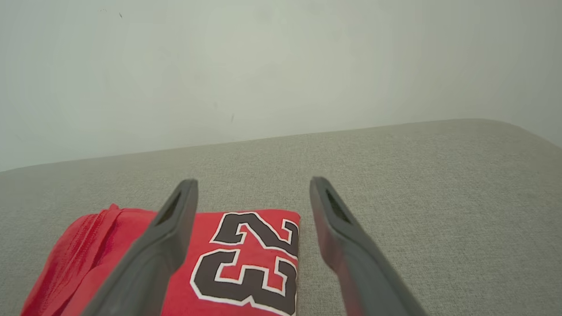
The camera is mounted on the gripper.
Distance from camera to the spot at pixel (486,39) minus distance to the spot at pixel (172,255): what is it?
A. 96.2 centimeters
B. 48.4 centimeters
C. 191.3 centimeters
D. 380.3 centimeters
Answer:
B. 48.4 centimeters
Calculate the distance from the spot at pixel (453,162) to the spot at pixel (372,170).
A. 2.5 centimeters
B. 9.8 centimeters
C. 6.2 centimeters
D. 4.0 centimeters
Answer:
B. 9.8 centimeters
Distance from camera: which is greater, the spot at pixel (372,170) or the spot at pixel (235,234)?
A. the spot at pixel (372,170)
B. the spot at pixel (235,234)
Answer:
A. the spot at pixel (372,170)
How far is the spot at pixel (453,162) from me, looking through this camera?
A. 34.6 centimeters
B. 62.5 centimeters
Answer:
A. 34.6 centimeters
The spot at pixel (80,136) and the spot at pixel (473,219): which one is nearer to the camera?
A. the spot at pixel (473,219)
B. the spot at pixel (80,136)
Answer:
A. the spot at pixel (473,219)
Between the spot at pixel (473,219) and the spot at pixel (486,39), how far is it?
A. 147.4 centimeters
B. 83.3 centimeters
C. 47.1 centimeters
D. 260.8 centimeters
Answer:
C. 47.1 centimeters
